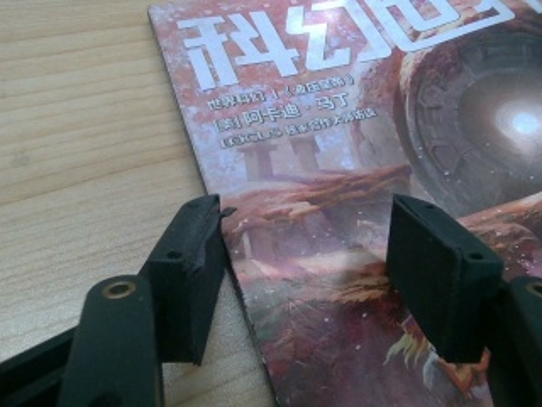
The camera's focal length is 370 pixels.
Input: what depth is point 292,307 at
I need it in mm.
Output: The image puts point 292,307 at a depth of 106 millimeters.
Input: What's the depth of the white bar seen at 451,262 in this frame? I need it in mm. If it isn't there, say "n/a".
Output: n/a
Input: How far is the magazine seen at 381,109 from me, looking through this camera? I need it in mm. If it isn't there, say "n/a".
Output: Along the camera's viewing axis, the magazine seen at 381,109 is 146 millimeters out.
